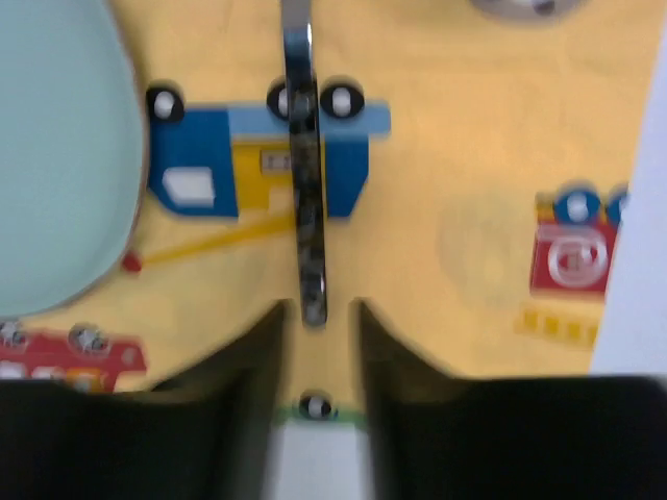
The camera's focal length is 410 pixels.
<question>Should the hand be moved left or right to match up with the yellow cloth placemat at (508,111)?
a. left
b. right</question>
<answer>b</answer>
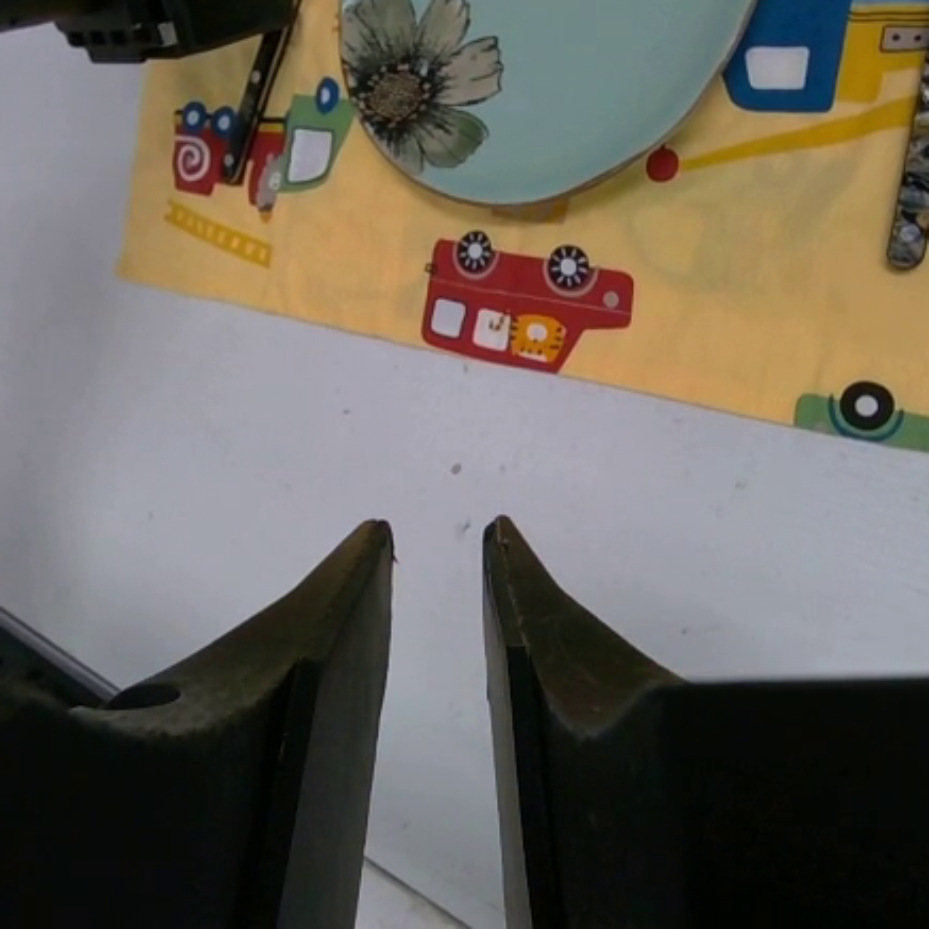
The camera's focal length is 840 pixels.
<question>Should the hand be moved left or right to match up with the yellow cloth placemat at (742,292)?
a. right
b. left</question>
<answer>a</answer>
